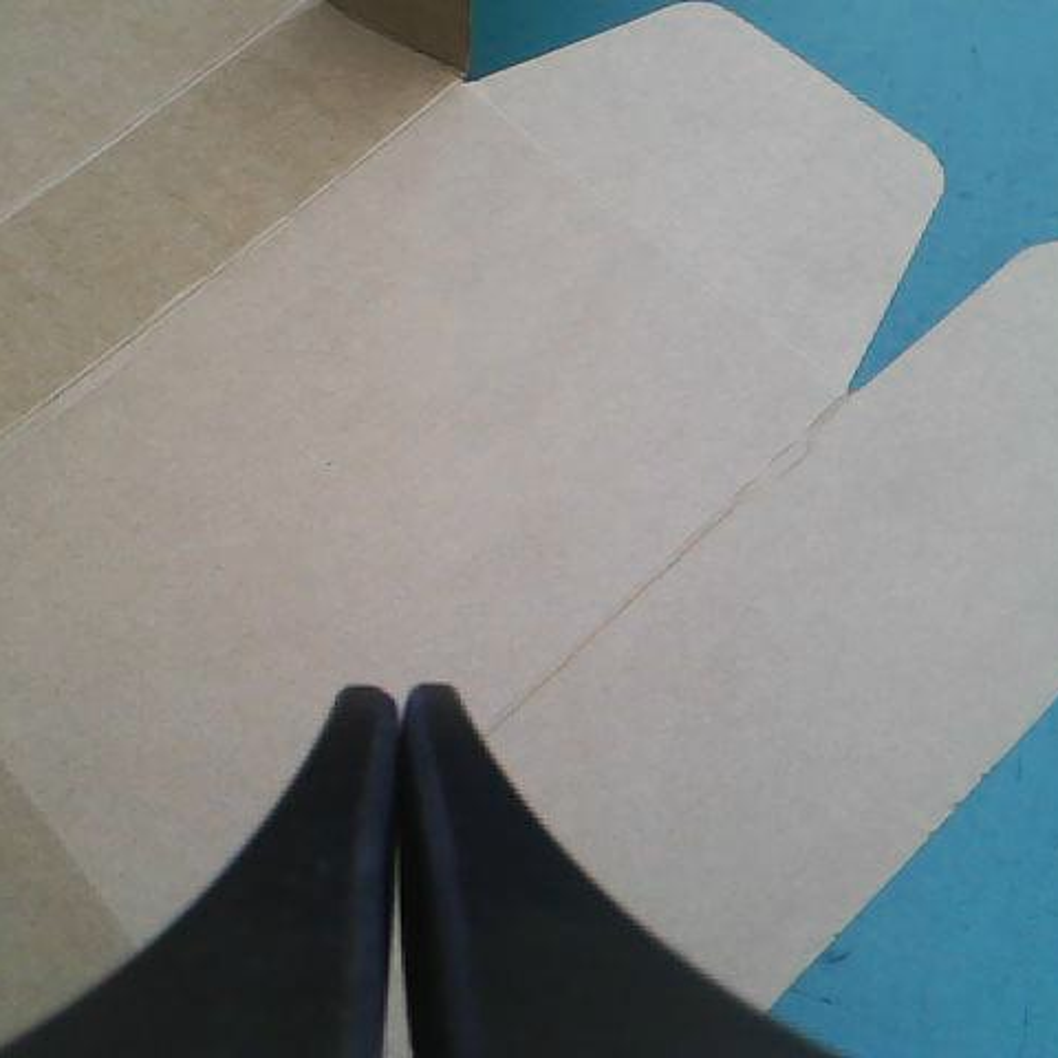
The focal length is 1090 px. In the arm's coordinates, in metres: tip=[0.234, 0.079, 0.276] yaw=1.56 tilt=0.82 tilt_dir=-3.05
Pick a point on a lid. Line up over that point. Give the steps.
Lid: pixel (338, 439)
Spot straight below the gripper: (452, 911)
Error right in the image ≈ -0.037 m
Error up in the image ≈ 0.147 m
Image right, in the arm's axes = (cos(yaw), sin(yaw)) = (cos(1.56), sin(1.56)) = (0.011, 1.000)
Image up, in the arm's axes = (-sin(yaw), cos(yaw)) = (-1.000, 0.011)
Move = error right × image right + error up × image up = -0.037 × (0.011, 1.000) + 0.147 × (-1.000, 0.011) = (-0.147, -0.035) m
Target = tip + move = (0.234, 0.079) + (-0.147, -0.035) = (0.087, 0.044) m
Distance to move = √((-0.147)² + (-0.035)²) = 0.151 m
Lined up to begin with (within 0.02 m)? 0.151 ≥ 0.02, so no
